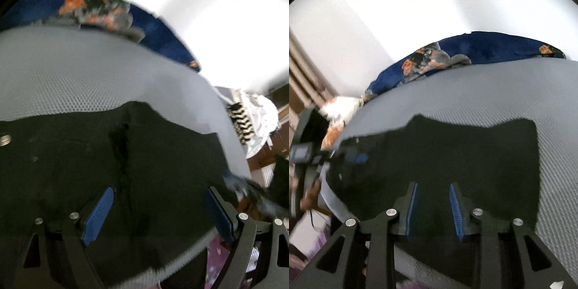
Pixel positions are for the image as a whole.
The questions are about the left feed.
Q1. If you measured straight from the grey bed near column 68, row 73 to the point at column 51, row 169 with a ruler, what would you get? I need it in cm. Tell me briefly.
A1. About 16.9 cm.

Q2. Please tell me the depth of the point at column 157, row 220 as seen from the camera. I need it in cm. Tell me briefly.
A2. It's about 15.9 cm away.

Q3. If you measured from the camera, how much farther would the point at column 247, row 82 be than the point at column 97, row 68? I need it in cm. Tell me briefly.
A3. 58.1 cm farther.

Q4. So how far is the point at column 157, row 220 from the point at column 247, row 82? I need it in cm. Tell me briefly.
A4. I get 121.7 cm.

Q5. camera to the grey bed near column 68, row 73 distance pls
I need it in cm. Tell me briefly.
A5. About 18.8 cm.

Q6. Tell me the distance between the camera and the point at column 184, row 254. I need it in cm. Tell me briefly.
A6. About 16.4 cm from the camera.

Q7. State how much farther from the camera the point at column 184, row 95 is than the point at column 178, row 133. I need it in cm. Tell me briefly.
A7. I'd say 14.2 cm.

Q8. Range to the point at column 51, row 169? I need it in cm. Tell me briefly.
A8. Roughly 11.2 cm.

